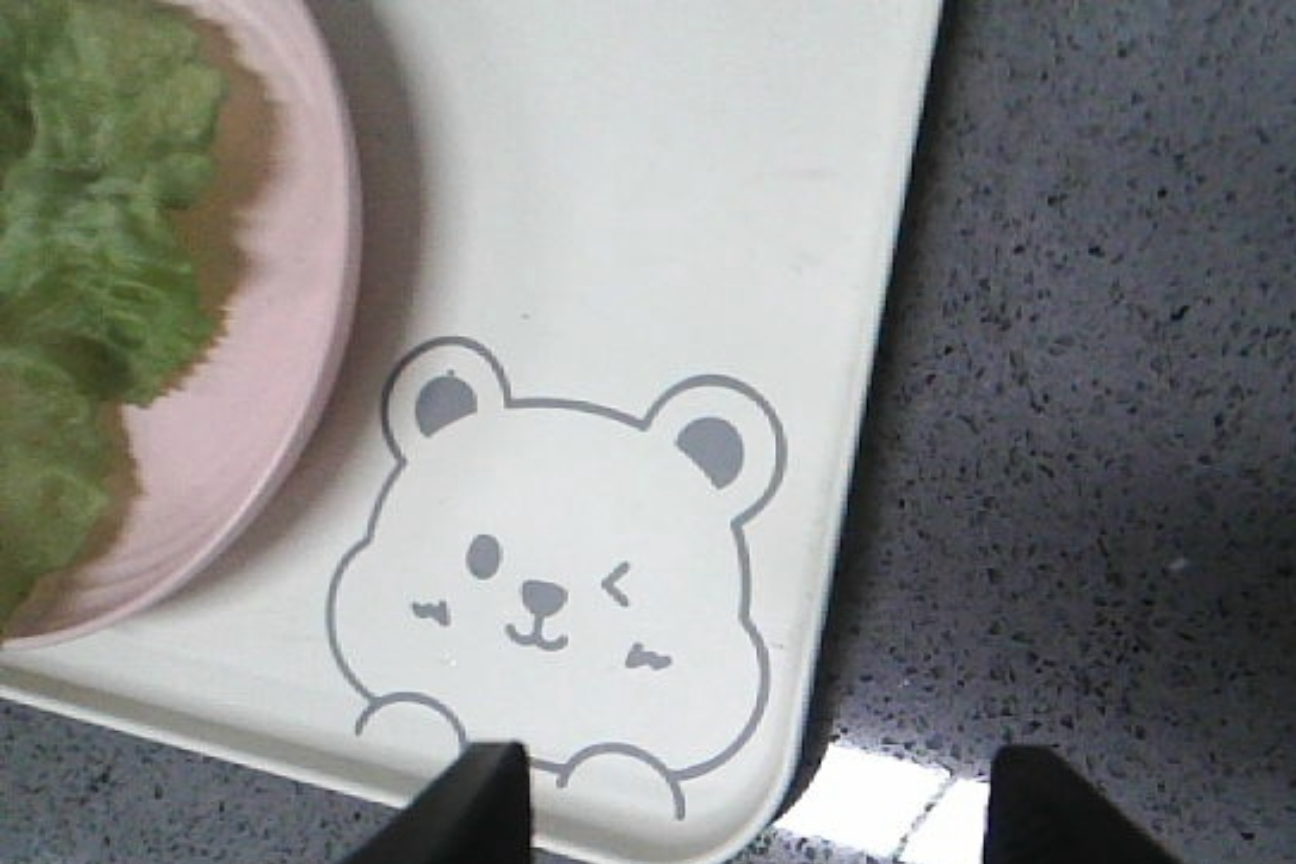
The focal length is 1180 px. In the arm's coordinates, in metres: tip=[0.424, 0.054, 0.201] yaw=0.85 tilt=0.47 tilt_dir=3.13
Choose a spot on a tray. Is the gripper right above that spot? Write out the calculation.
Tray: pixel (550, 531)
Spot straight below the gripper: (960, 667)
Offset right in the image ≈ -0.097 m
Offset up in the image ≈ 0.028 m
Image right, in the arm's axes = (cos(yaw), sin(yaw)) = (cos(0.85), sin(0.85)) = (0.660, 0.751)
Image up, in the arm's axes = (-sin(yaw), cos(yaw)) = (-0.751, 0.660)
Move = offset right × image right + offset up × image up = -0.097 × (0.660, 0.751) + 0.028 × (-0.751, 0.660) = (-0.085, -0.054) m
Goal = tip + move = (0.424, 0.054) + (-0.085, -0.054) = (0.339, 0.000) m
Distance to move = √((-0.085)² + (-0.054)²) = 0.101 m
Lined up (within 0.02 m)? 0.101 ≥ 0.02, so no
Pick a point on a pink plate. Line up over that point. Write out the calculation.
Pink plate: pixel (216, 447)
Spot straight below the gripper: (960, 667)
Offset right in the image ≈ -0.191 m
Offset up in the image ≈ 0.048 m
Image right, in the arm's axes = (cos(yaw), sin(yaw)) = (cos(0.85), sin(0.85)) = (0.660, 0.751)
Image up, in the arm's axes = (-sin(yaw), cos(yaw)) = (-0.751, 0.660)
Move = offset right × image right + offset up × image up = -0.191 × (0.660, 0.751) + 0.048 × (-0.751, 0.660) = (-0.162, -0.112) m
Goal = tip + move = (0.424, 0.054) + (-0.162, -0.112) = (0.262, -0.058) m
Distance to move = √((-0.162)² + (-0.112)²) = 0.197 m
Lined up before the move (within 0.02 m)? 0.197 ≥ 0.02, so no
